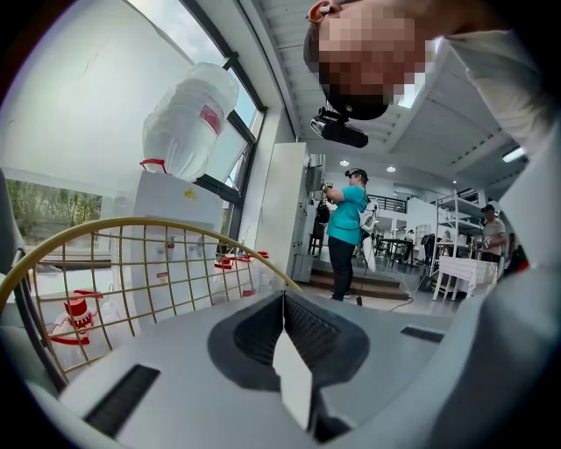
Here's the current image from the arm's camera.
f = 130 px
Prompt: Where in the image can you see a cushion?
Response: The camera can't see the cushion from here.

